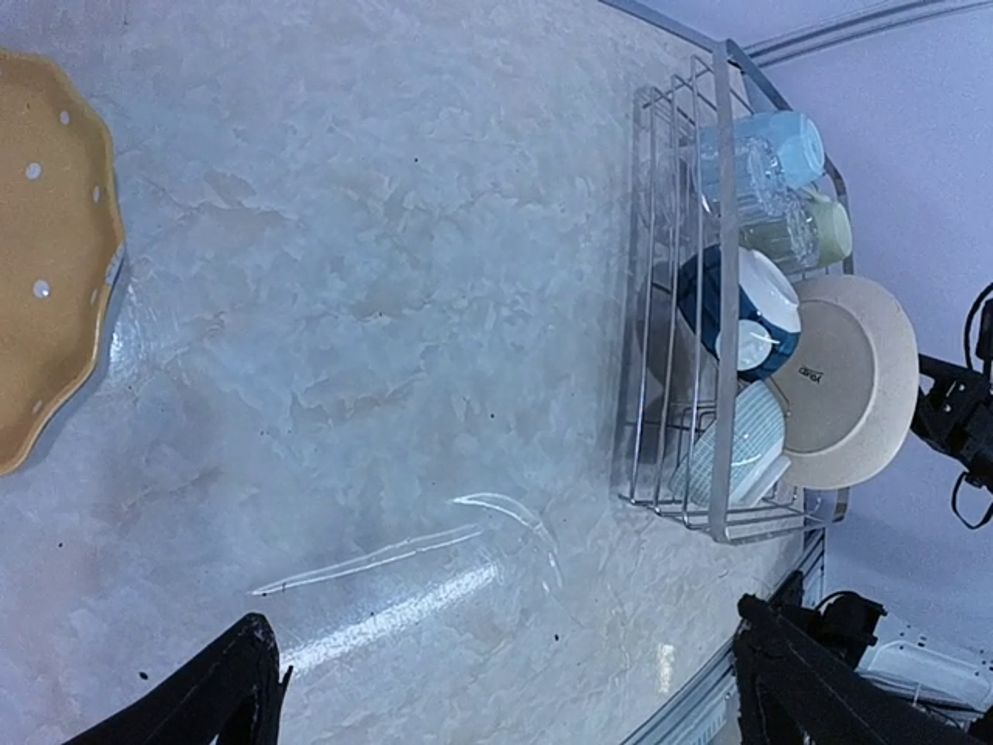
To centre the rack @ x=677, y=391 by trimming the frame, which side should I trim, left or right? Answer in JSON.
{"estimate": "left"}

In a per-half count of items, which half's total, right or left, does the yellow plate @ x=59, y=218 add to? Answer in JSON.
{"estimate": "left"}

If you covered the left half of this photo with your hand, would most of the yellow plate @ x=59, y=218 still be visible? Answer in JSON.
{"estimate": "no"}

